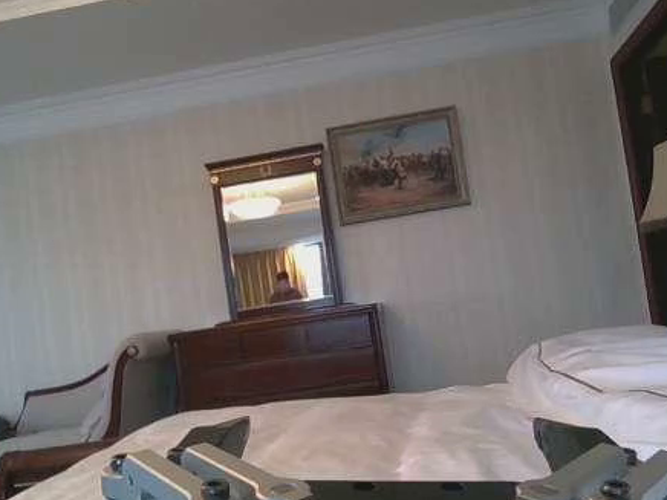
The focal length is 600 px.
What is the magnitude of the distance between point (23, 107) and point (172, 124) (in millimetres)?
935

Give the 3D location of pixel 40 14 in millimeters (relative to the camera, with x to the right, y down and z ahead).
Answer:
(-1343, -1080, 2903)

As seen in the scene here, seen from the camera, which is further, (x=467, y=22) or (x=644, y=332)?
(x=467, y=22)

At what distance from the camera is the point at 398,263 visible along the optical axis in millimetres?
3494

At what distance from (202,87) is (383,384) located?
208.6 centimetres

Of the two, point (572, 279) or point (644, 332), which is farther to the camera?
point (572, 279)

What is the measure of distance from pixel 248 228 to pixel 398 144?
3.307 ft

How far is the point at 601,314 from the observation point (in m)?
3.31

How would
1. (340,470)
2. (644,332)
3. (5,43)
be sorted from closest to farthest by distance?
(340,470)
(644,332)
(5,43)

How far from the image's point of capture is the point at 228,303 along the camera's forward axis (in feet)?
11.74

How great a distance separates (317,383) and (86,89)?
2.27 meters

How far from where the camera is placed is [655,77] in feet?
10.49

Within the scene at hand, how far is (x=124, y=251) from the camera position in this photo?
371.6 centimetres

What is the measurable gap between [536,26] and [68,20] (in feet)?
8.15

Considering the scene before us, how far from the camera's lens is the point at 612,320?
3.29 metres

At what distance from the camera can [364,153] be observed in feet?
11.70

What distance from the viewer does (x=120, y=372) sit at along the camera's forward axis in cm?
293.7

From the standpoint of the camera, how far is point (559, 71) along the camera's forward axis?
345.9 cm

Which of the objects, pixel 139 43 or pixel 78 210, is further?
pixel 78 210

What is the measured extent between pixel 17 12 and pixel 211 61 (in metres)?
1.04

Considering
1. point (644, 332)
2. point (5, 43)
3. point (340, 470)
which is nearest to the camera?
point (340, 470)

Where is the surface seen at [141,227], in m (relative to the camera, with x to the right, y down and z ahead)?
(-1.155, -0.135, 3.715)

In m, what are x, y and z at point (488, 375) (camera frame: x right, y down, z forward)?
(0.890, 0.719, 3.367)
